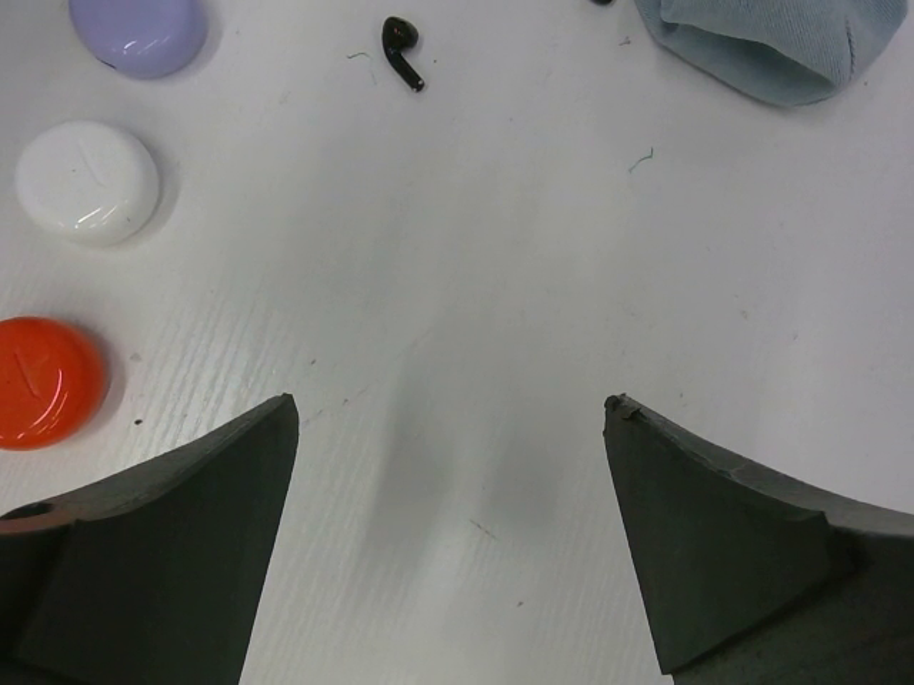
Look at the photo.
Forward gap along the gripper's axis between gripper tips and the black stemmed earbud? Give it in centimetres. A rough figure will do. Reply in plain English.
17cm forward.

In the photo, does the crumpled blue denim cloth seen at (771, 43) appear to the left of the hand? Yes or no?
No

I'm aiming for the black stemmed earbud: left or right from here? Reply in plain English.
From what I can see, left.

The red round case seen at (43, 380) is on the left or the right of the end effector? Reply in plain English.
For the red round case, it's left.

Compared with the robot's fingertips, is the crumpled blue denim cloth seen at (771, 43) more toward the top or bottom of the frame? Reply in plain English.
The crumpled blue denim cloth seen at (771, 43) is nearer the top of the frame than the robot's fingertips.

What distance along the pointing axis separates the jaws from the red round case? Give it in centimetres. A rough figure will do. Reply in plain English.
Close to 3cm.

